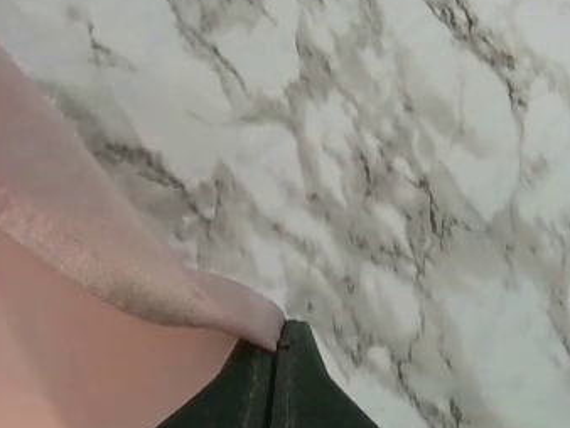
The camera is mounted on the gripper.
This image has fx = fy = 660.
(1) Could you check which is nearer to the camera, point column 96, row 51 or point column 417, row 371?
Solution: point column 96, row 51
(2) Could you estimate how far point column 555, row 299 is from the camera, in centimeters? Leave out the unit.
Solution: 33.8
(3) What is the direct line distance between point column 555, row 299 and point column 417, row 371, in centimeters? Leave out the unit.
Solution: 8.6
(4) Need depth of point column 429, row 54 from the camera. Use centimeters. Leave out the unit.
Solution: 31.4
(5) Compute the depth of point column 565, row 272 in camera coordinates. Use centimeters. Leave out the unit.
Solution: 34.0
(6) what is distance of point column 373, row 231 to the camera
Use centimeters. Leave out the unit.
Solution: 30.9
